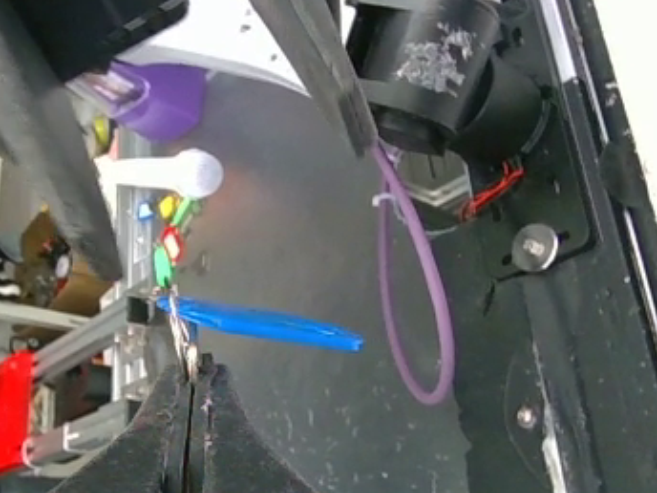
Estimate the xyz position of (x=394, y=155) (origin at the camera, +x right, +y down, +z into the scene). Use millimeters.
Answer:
(48, -68, 580)

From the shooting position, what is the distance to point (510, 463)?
451mm

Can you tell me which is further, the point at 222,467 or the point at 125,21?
the point at 125,21

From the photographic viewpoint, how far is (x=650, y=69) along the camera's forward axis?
0.452 meters

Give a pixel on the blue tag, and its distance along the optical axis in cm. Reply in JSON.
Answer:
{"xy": [266, 325], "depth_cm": 14.2}

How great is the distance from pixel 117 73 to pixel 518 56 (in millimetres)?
442

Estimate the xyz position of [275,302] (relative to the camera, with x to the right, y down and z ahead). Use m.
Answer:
(-0.047, 0.049, 0.649)

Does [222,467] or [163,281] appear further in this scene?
[163,281]

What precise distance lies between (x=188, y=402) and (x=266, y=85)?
0.649m

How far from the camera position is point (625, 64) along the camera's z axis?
1.526ft

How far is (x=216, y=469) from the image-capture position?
0.089 metres

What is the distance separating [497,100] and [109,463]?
39.9cm

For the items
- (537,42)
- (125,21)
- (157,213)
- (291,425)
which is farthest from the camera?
(157,213)

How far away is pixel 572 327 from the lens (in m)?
0.447

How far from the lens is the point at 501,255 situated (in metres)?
0.489

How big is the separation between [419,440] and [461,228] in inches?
5.68

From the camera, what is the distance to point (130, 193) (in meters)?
0.900

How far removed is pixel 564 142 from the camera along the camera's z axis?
47.4cm
